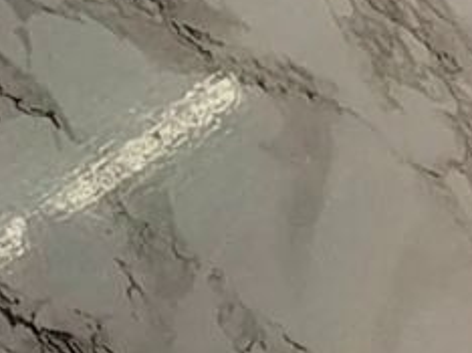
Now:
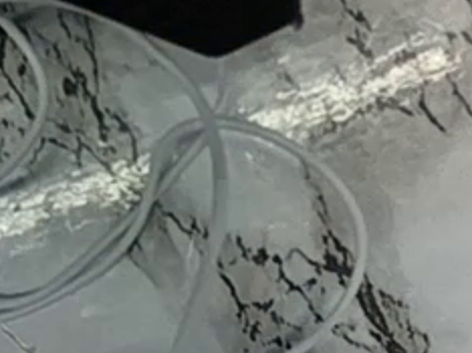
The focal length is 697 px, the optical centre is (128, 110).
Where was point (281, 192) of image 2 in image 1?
out of view
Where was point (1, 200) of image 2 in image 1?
out of view
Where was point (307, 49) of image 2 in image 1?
out of view
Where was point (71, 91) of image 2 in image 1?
out of view
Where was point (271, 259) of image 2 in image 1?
out of view
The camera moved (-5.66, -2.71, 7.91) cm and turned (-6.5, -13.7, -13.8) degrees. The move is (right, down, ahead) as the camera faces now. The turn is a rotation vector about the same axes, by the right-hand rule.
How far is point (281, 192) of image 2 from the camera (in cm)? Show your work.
Match in image 1: out of view, so can't triangulate
Estimated depth ~ 11.8 cm
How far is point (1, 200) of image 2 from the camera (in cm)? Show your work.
Match in image 1: out of view, so can't triangulate
Estimated depth ~ 12.3 cm
